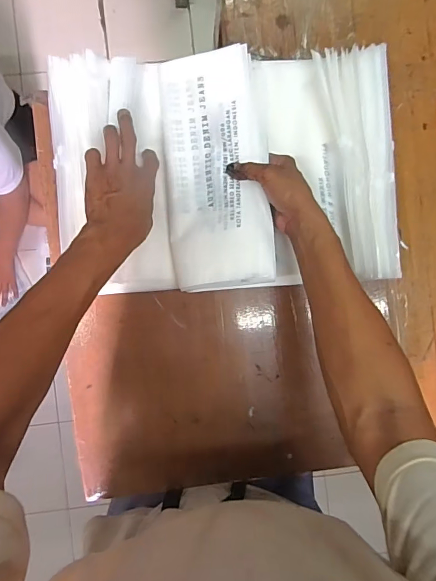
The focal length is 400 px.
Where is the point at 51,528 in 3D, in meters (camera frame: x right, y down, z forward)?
(-0.323, 0.462, 0.769)

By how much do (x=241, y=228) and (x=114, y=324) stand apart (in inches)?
8.89

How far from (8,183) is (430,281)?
101.2 centimetres

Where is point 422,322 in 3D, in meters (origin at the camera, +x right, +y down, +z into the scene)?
(0.305, 0.048, 0.592)

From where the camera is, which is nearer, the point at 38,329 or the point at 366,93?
the point at 38,329

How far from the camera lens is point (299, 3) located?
0.58 metres

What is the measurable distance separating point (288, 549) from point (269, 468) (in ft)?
0.78

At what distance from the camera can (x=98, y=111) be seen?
516mm

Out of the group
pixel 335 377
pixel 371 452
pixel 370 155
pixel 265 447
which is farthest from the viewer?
pixel 265 447

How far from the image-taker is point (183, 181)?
0.53m

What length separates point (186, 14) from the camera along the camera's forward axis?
4.338ft

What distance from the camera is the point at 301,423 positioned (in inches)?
22.47

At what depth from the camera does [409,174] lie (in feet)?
1.95

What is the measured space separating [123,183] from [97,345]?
0.23 m

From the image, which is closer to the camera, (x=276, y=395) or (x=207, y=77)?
(x=207, y=77)

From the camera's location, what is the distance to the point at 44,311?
0.37m

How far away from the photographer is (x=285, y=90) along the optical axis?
54.1cm

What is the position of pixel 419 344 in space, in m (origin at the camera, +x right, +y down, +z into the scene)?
(0.300, 0.081, 0.592)

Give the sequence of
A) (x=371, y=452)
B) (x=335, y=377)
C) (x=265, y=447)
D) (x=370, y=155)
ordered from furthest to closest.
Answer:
(x=265, y=447)
(x=370, y=155)
(x=335, y=377)
(x=371, y=452)

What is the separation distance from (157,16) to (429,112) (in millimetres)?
1110

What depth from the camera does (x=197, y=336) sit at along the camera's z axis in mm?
560

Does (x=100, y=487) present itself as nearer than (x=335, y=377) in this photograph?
No

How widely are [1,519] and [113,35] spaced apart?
1.46 metres
